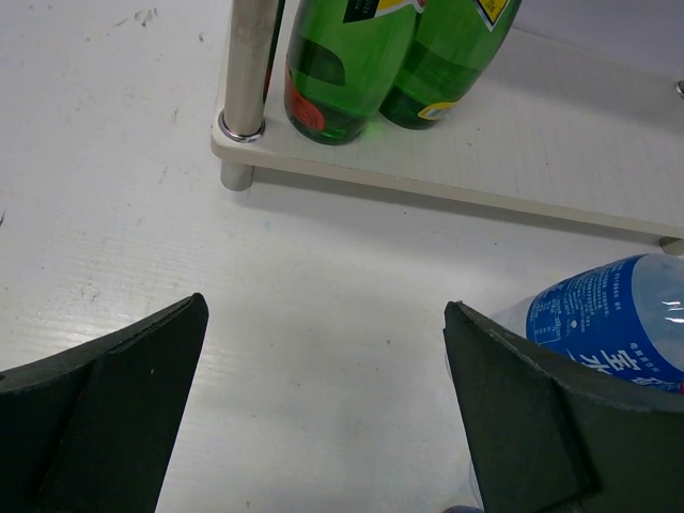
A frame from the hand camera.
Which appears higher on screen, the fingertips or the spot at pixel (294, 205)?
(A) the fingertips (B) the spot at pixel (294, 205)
(B) the spot at pixel (294, 205)
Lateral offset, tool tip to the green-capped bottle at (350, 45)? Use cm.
0.9 centimeters to the right.
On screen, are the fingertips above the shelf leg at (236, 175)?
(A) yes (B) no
(B) no
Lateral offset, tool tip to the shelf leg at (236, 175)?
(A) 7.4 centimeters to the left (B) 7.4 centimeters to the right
(A) 7.4 centimeters to the left
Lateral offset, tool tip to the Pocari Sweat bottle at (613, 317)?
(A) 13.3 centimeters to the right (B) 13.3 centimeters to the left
(A) 13.3 centimeters to the right
